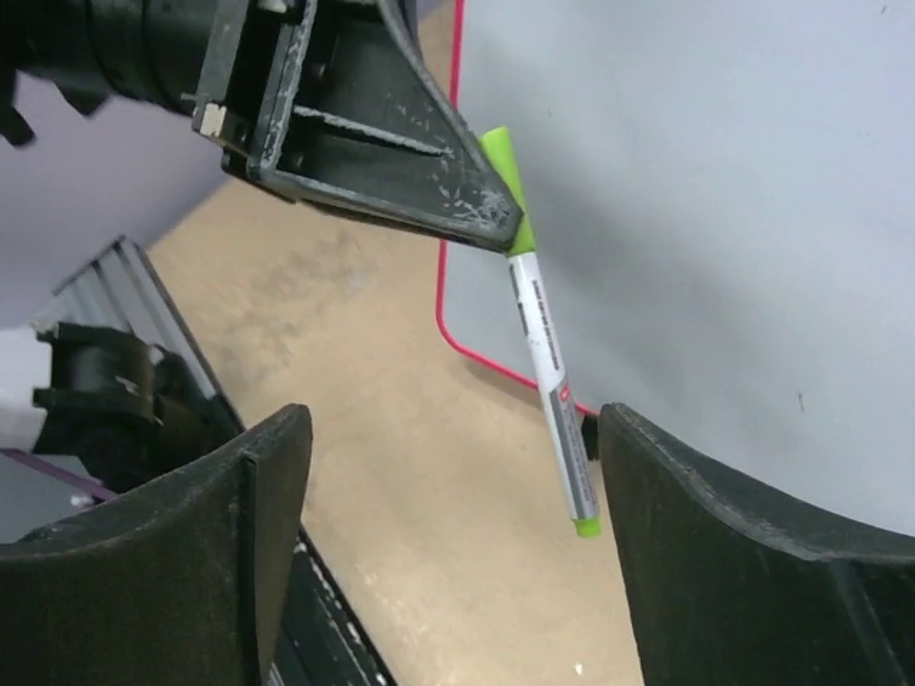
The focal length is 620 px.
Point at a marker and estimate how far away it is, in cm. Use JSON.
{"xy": [493, 142], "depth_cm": 20.2}
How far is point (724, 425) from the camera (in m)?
0.337
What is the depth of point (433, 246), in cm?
53.3
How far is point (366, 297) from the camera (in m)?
0.535
